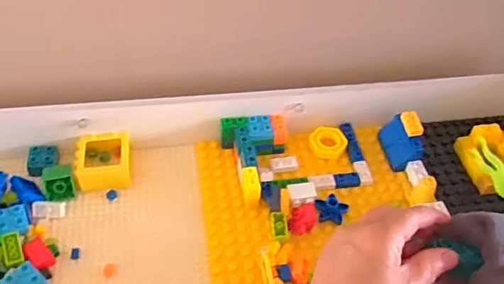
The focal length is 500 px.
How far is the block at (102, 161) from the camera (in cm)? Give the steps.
Edge pixels: (102, 133), (102, 190)
True size ≈ 6.8 cm
Apparent size = 190 − 133 = 57 px
Depth = focal length × true size ÷ apparent size = 500 × 6.8 ÷ 57 = 59.6 cm
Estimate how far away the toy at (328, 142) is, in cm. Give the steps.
Edge pixels: (308, 142), (348, 142)
True size ≈ 5.1 cm
Apparent size = 348 − 308 = 40 px
Depth = focal length × true size ÷ apparent size = 500 × 5.1 ÷ 40 = 63.8 cm
